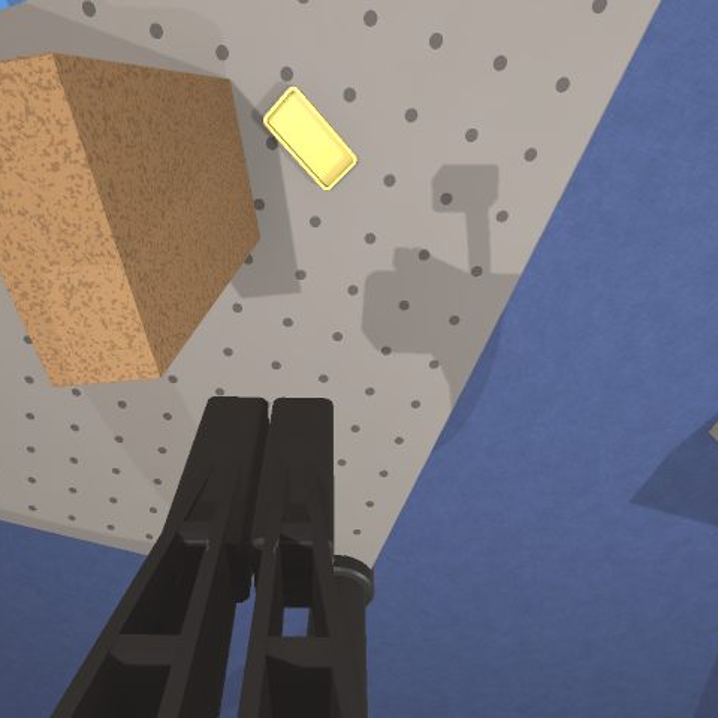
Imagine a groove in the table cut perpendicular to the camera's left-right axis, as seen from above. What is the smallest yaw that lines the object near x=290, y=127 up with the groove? 42°.
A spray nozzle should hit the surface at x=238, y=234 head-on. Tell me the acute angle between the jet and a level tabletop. 0°.
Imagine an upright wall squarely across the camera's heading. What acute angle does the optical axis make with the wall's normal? 61°.
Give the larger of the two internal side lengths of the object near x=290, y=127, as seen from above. 6.5 centimeters.
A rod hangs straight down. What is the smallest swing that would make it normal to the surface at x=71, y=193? 0°.
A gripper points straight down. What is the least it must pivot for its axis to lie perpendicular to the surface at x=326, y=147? 0°.
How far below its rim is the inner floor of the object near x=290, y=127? 0.8 centimeters.
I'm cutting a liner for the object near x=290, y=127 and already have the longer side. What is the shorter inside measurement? 3.0 centimeters.
